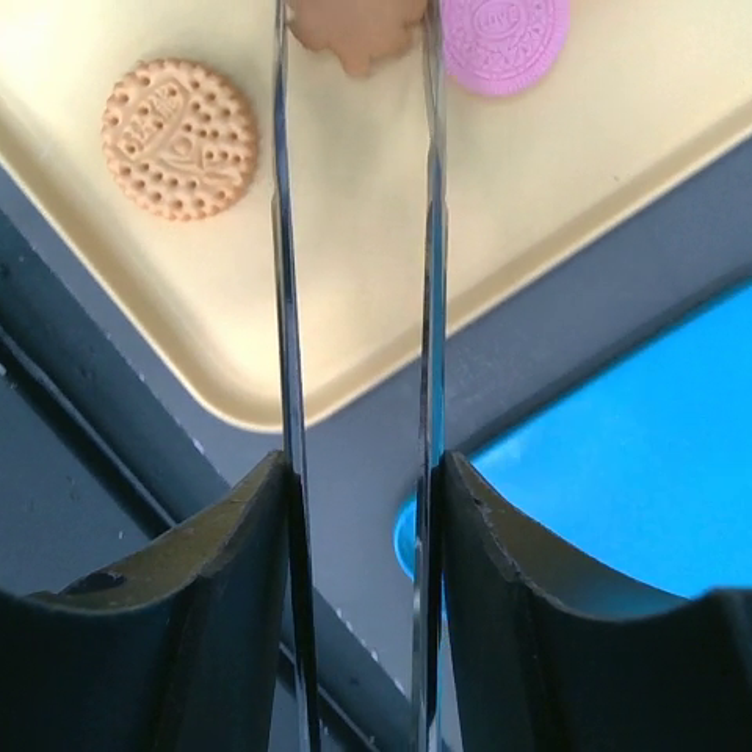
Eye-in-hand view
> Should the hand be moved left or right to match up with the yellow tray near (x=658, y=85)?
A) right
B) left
A)
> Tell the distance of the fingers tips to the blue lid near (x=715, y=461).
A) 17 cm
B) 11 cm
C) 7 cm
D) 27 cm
A)
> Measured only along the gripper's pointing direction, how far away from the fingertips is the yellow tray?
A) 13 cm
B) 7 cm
A)
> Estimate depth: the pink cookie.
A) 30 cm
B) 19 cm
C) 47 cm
B)
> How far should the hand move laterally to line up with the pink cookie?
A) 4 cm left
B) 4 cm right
B)
